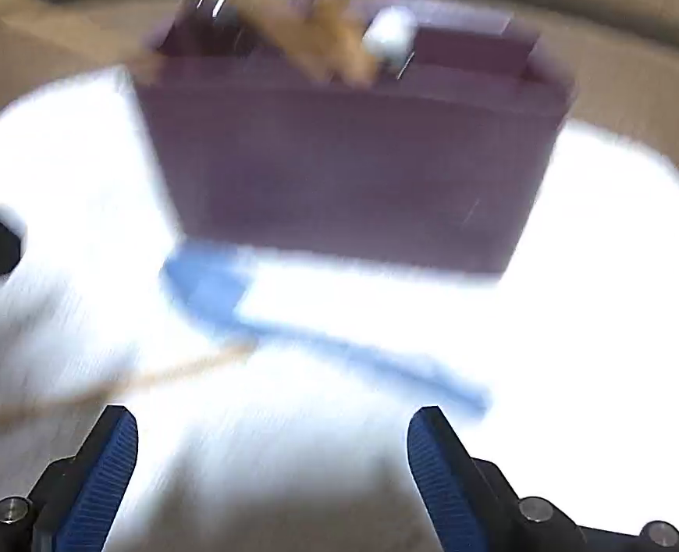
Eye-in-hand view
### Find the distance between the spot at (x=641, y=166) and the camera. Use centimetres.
The camera is 29.4 cm from the spot at (x=641, y=166).

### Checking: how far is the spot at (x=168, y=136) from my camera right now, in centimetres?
Maybe 18.9 cm.

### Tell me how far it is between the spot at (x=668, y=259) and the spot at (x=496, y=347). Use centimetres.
I'd say 14.1 cm.

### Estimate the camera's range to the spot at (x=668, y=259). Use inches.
The camera is 9.4 in from the spot at (x=668, y=259).

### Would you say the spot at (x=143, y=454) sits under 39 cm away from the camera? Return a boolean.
True

